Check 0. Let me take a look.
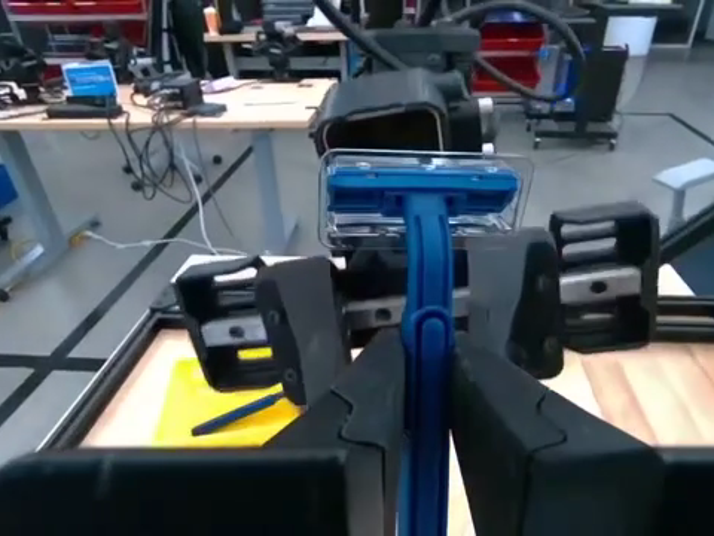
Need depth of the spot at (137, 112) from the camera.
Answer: 188.3 centimetres.
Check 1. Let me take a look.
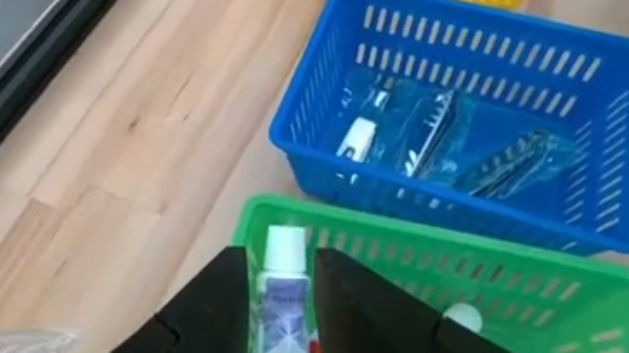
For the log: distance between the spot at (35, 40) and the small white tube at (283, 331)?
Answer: 23.1 centimetres.
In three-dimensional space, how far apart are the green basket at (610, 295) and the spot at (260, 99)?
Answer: 19.5 centimetres.
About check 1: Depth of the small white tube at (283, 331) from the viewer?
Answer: 21.7 centimetres.
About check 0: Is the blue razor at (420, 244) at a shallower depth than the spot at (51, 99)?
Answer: Yes.
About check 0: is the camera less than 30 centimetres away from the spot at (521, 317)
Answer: Yes.
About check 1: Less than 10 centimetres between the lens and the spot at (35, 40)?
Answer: No.
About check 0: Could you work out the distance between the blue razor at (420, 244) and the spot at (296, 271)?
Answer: 7.8 centimetres.
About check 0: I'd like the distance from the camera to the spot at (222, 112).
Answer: 184.4 centimetres.
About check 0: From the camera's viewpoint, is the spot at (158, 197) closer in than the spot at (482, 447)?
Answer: No.
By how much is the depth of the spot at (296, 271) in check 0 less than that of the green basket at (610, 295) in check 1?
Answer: 5.6 centimetres.
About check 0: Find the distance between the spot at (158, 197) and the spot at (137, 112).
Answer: 134.2 centimetres.
